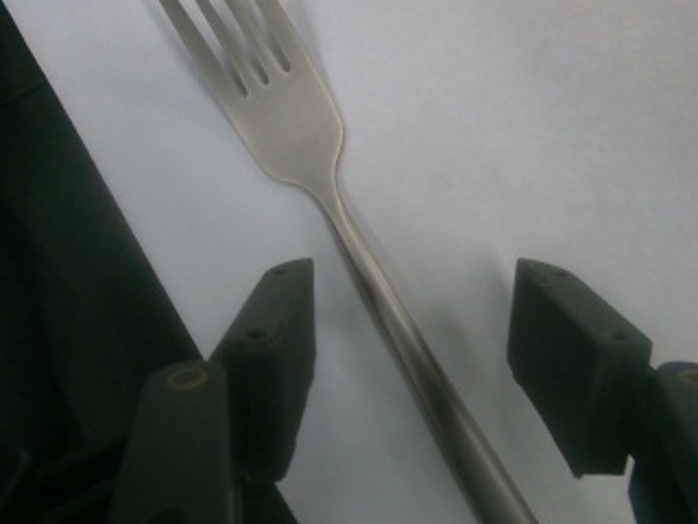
Give an estimate of the distance between the fork at (367, 263) and the point at (384, 304).
About 0.011m.

Give an estimate of the distance between the point at (241, 429) and the point at (548, 132).
About 0.094m.

Give an estimate of the distance between the point at (193, 153) and the point at (306, 94).
About 0.032m.

Give an estimate of the distance between the point at (326, 162) and the point at (411, 36).
About 0.036m.

